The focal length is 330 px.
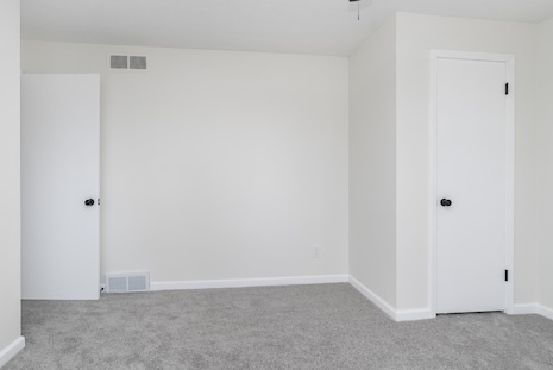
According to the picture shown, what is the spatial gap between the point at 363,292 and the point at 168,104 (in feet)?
9.19

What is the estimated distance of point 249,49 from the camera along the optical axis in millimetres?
3494

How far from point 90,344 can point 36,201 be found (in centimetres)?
154

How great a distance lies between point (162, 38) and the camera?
125 inches

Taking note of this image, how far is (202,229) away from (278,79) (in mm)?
1846

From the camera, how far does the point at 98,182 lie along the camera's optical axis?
3.15 metres

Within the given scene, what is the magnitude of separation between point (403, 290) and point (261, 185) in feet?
5.68

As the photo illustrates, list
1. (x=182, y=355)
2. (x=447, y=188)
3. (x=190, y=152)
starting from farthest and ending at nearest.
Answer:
(x=190, y=152) → (x=447, y=188) → (x=182, y=355)

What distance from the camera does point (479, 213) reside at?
2.91 meters

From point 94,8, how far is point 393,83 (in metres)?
2.52

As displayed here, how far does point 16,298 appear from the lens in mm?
2206

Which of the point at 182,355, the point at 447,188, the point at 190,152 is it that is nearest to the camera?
the point at 182,355

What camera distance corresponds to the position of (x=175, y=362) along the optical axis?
2.15m

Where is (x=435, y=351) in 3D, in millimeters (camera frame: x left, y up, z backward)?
(-1080, -1130, -2326)

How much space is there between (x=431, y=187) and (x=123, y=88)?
3.13 meters

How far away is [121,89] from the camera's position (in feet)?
11.1

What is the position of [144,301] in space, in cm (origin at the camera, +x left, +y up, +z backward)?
(126, -110, -316)

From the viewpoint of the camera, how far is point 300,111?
3.69 metres

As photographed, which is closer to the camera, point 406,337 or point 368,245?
point 406,337

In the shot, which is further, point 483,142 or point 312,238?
point 312,238

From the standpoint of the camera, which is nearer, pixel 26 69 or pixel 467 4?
pixel 467 4

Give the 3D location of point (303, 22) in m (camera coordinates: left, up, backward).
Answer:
(-0.24, 1.43, -2.85)

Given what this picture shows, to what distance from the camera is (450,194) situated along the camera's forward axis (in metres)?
2.86
